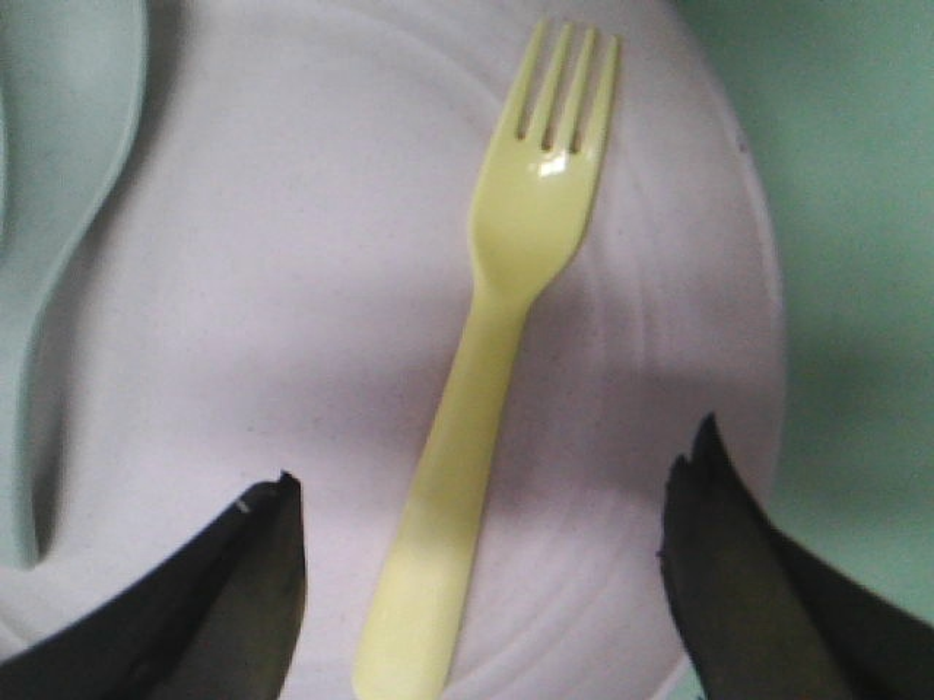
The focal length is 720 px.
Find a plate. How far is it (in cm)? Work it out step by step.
Pixel: (273, 309)
Edge pixels: (78, 349), (781, 349)
Span in the image = 781 - 78 = 703 px
Real span: about 15.6 cm
Depth = focal length * real span / span in the image = 720 * 15.6 / 703 = 16.0 cm
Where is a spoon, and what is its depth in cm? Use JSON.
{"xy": [73, 57], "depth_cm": 15.0}
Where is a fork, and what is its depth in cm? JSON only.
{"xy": [536, 188], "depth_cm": 16.2}
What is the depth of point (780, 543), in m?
0.088
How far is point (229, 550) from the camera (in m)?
0.090
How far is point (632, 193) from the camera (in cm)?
15.7
